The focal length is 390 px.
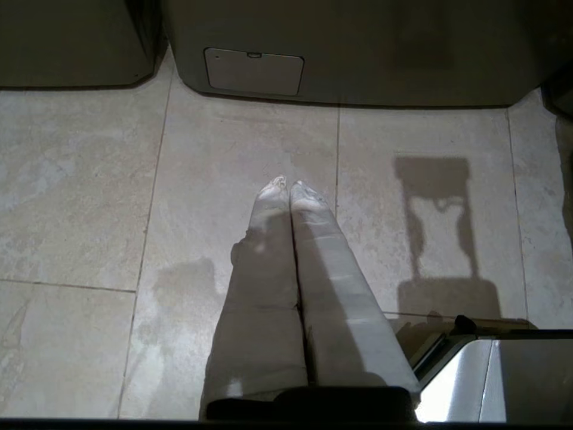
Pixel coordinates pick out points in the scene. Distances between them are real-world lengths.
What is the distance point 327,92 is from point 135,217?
43.6cm

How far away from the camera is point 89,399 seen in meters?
0.619

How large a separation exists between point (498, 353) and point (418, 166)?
422 mm

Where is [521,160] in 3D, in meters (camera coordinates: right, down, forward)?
(0.462, -0.107, 0.805)

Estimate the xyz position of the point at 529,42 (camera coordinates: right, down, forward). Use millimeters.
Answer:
(371, -264, 628)

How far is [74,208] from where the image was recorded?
0.702 metres

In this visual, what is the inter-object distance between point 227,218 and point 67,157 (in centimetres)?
34.2

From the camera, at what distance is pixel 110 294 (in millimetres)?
669

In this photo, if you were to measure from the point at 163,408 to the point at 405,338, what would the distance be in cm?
43.3

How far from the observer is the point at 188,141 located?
2.500 feet

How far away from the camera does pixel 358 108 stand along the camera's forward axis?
2.660ft

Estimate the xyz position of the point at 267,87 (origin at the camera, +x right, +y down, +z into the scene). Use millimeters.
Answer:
(-38, -242, 737)

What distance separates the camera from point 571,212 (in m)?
0.780

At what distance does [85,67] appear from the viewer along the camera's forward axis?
691 millimetres

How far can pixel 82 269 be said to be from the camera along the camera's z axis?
0.675 meters

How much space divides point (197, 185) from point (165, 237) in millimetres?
118

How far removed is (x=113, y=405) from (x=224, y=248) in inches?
12.88

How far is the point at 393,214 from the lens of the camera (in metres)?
0.755
